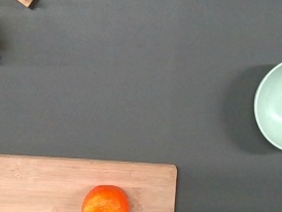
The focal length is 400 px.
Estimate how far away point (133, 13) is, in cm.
58.1
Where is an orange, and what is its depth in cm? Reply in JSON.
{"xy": [105, 210], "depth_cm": 55.3}
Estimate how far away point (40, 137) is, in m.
0.607
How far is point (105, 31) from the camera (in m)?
0.585
